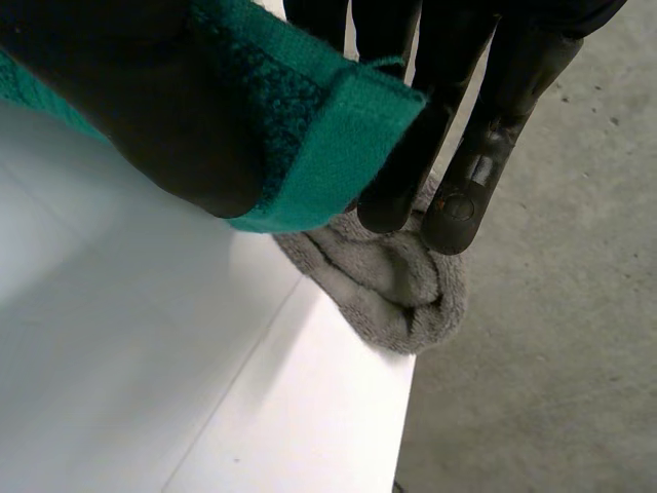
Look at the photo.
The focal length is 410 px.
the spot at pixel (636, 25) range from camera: 51 cm
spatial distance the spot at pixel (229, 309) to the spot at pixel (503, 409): 87 cm
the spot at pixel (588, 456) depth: 89 cm
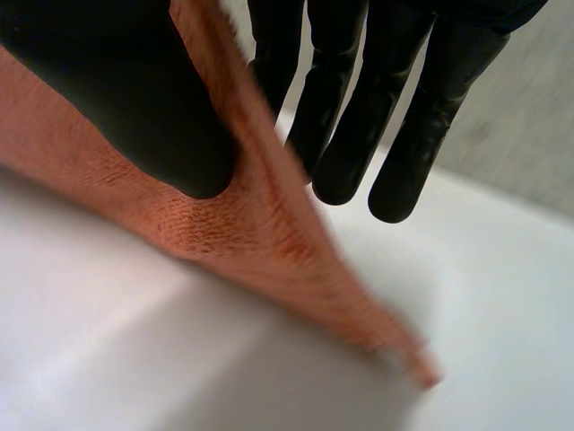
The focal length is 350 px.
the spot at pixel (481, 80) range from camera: 48 cm
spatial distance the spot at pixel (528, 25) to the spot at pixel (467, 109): 12 cm
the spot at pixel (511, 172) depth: 49 cm
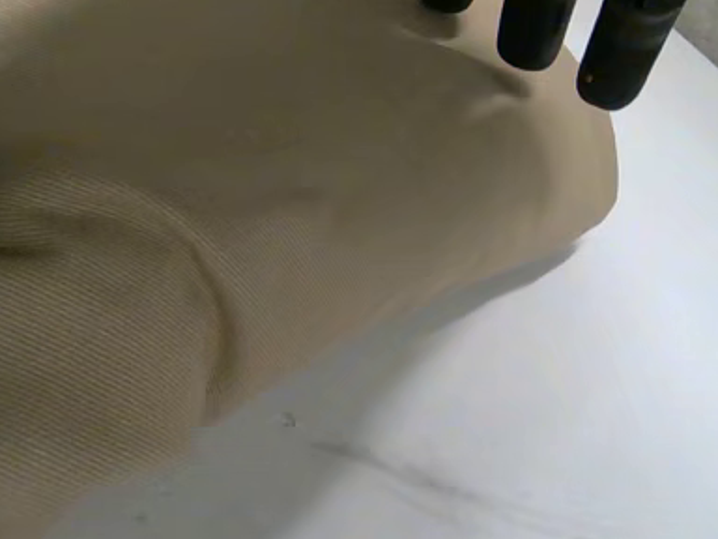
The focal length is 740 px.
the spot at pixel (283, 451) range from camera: 15 cm
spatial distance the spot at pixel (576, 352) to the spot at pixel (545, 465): 5 cm
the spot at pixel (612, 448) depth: 21 cm
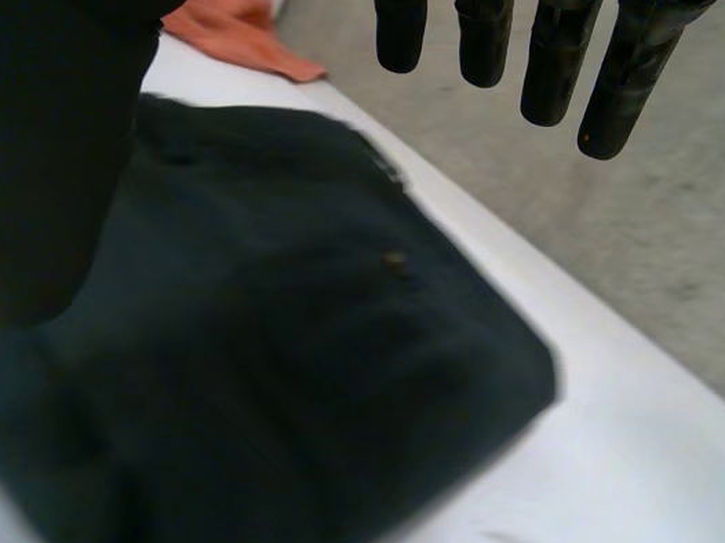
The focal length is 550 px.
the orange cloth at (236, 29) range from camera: 73 cm
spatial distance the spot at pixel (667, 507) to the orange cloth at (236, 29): 71 cm
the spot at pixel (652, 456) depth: 38 cm
